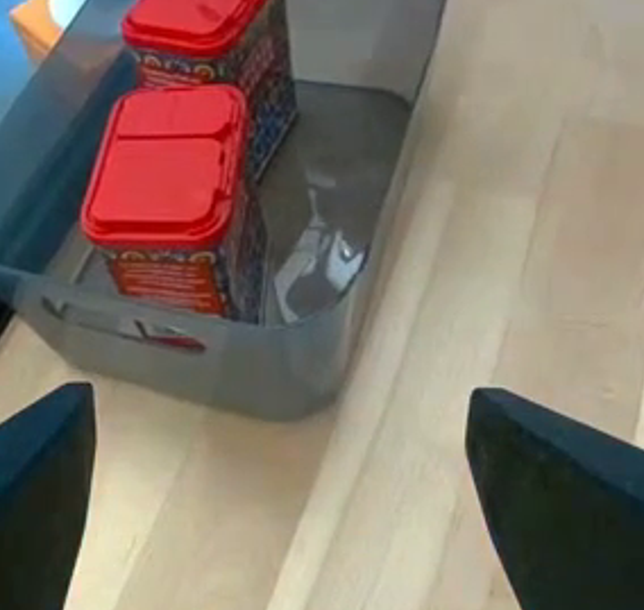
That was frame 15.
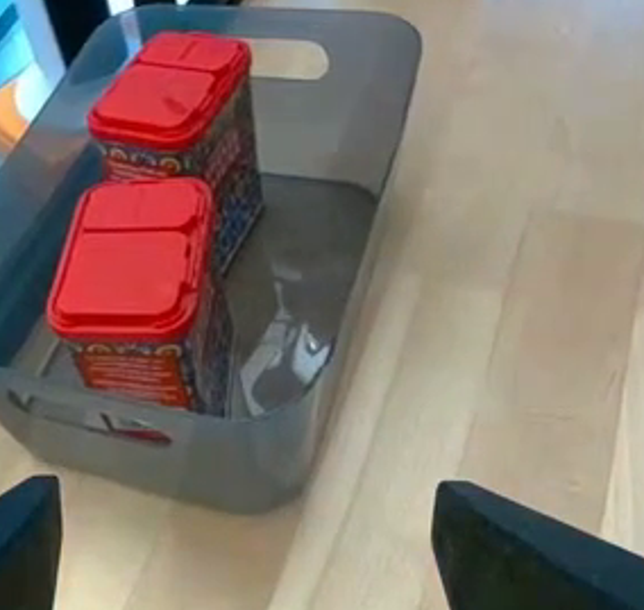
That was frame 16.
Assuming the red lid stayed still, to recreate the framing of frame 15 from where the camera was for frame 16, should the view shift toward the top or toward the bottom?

toward the bottom

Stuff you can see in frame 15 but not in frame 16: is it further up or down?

down

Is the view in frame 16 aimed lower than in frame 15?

no

